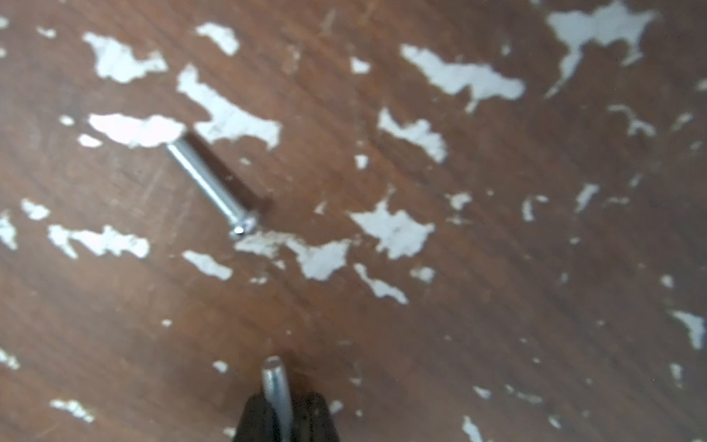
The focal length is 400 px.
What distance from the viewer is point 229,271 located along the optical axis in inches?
3.35

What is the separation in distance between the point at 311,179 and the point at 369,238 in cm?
1.8

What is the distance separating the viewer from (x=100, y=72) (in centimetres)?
6.8

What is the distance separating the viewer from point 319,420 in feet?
0.294

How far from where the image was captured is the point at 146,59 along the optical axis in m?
0.068

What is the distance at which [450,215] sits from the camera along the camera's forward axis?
8.9 centimetres

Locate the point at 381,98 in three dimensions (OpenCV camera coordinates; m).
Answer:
(0.005, -0.022, 0.078)

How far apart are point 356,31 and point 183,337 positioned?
72mm

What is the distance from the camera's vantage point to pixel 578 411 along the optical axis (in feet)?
0.364

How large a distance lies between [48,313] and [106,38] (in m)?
0.059

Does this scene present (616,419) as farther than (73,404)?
Yes

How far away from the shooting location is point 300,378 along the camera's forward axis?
0.318ft

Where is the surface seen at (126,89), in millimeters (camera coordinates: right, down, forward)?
(-44, -24, 70)

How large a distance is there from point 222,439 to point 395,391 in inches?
1.76

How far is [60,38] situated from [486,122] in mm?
83

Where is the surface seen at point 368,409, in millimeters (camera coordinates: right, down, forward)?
(3, 43, 102)

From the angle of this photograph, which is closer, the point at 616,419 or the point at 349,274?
the point at 349,274

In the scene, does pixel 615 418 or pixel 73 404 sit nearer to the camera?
pixel 73 404

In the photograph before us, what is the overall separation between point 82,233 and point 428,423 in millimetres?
92

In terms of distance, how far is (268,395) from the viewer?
0.093 m

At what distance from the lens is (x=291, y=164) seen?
8.0cm
